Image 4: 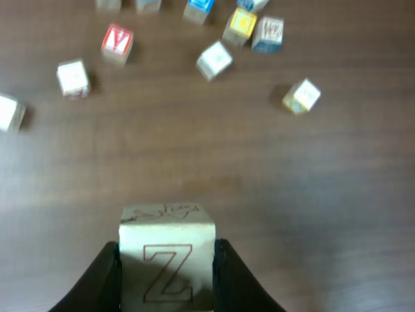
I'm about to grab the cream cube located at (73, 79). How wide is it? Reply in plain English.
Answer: Roughly 0.034m.
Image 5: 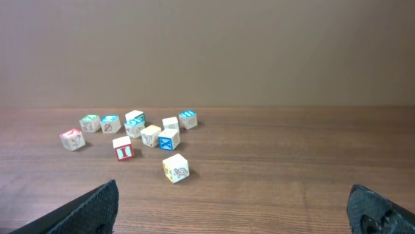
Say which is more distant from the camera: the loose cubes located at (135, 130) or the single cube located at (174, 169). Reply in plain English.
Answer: That's the loose cubes.
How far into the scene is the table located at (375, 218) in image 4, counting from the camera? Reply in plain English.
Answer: The camera is 0.405m from the table located at (375, 218) in image 4.
